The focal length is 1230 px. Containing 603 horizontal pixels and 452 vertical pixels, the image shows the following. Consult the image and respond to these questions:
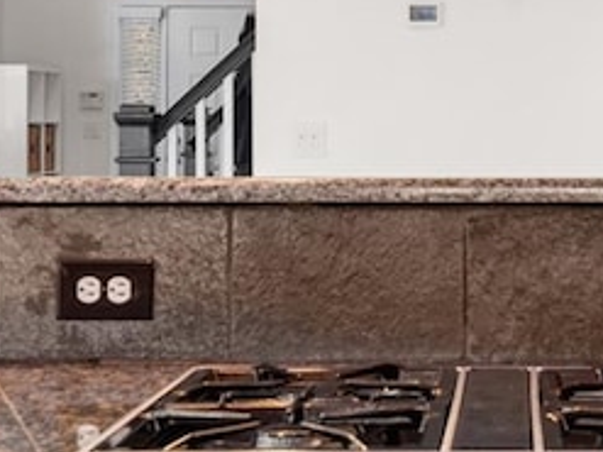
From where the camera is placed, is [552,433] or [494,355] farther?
[494,355]

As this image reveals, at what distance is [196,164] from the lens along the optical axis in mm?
5233

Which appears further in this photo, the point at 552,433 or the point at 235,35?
the point at 235,35

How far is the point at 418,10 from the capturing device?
3814 mm

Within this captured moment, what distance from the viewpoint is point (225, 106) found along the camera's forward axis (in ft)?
15.4

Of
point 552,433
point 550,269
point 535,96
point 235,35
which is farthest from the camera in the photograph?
point 235,35

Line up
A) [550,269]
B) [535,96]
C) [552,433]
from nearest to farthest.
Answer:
[552,433] → [550,269] → [535,96]

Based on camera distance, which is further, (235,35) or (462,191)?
(235,35)

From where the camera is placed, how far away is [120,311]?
1.75 m

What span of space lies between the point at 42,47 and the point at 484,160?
513cm

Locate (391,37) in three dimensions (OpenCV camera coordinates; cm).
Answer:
(28, -59, 383)

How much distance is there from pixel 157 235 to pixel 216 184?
0.35ft

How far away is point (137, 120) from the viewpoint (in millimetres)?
4880

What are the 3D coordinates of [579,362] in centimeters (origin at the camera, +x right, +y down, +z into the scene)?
(38, 19, 169)

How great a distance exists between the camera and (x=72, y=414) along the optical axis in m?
1.44

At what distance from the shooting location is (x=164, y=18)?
325 inches

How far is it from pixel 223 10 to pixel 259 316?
6708 millimetres

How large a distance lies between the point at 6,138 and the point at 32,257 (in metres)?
5.94

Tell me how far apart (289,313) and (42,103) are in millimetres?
6624

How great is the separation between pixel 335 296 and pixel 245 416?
14.3 inches

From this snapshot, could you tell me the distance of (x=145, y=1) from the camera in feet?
27.1

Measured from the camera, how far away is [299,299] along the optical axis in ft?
5.67

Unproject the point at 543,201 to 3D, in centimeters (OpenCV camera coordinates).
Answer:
(33, -3, 168)
